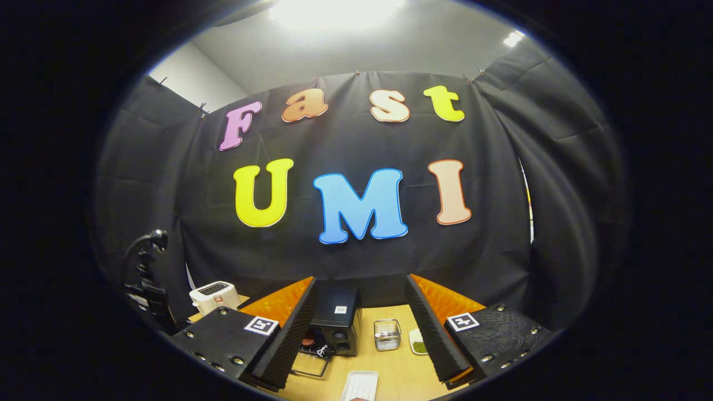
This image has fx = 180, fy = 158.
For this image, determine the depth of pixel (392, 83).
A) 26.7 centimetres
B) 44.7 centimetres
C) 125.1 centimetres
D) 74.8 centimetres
D
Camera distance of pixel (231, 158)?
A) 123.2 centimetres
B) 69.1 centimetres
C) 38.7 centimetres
B
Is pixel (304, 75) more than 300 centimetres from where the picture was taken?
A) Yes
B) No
B
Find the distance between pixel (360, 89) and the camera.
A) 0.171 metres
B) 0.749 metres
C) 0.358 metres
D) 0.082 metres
B
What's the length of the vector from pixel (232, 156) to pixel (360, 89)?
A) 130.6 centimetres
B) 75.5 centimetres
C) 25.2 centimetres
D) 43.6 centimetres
B
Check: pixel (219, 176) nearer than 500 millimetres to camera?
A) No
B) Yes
A
